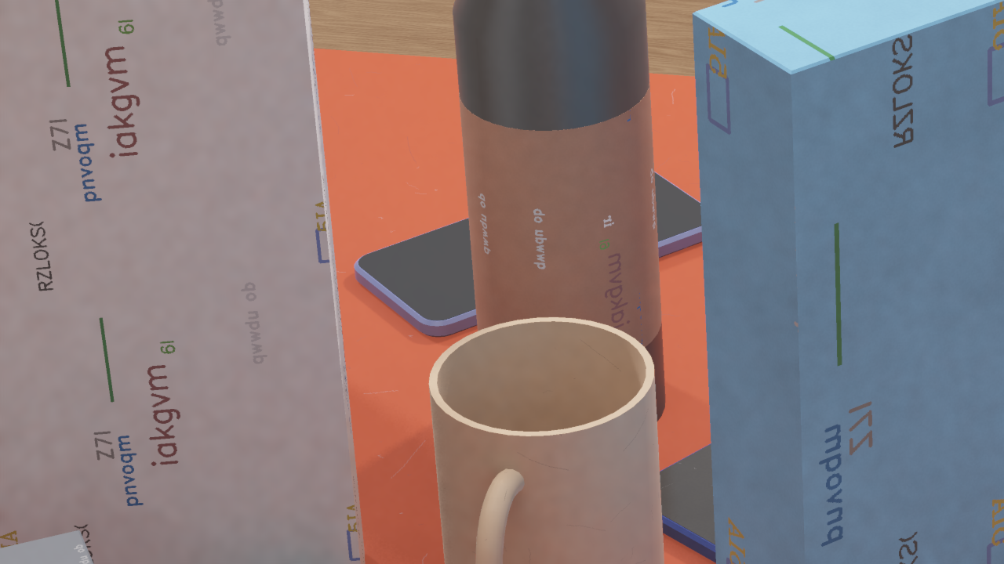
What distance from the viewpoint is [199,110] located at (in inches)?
50.89

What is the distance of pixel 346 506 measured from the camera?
1379 mm

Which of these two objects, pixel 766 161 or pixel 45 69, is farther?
pixel 45 69

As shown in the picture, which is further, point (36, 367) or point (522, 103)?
point (522, 103)

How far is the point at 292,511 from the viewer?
1379mm

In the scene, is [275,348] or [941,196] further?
[275,348]

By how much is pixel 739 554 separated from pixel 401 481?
267mm

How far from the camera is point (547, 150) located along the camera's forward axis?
56.64 inches

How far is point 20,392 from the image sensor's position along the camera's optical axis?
4.417 ft

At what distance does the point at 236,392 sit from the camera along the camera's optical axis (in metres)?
1.351

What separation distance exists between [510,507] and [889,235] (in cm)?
22.8

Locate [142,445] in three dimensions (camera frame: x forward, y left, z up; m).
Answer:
(1.360, 0.133, -0.060)

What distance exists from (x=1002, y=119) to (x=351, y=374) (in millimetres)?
458

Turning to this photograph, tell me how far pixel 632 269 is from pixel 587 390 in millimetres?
84

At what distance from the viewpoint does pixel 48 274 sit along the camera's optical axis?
132.2 centimetres

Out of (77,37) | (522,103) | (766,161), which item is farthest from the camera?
(522,103)

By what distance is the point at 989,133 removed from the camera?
118.7cm

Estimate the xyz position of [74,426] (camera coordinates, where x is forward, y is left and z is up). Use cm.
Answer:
(135.5, 15.7, -5.3)

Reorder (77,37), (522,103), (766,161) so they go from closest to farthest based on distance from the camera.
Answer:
(766,161) → (77,37) → (522,103)

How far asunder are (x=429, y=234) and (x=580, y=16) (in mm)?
263

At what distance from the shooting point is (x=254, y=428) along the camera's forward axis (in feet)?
4.460

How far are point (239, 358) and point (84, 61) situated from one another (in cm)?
13.2

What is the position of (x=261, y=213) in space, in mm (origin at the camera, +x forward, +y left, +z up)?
(1314, 86, 24)
